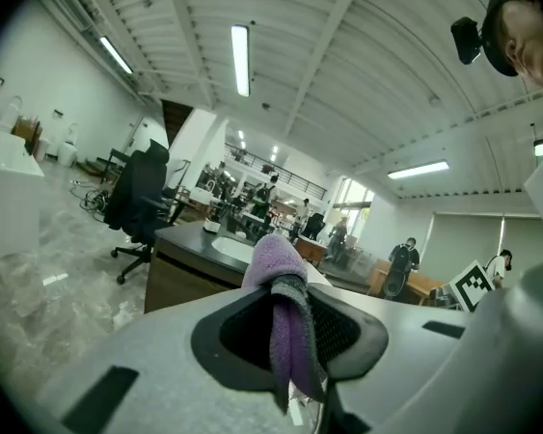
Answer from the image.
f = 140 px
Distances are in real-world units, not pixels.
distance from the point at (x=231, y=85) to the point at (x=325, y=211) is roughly 4.93 meters
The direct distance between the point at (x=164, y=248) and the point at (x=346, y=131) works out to 3.06 meters.
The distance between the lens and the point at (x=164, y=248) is 0.47 meters.
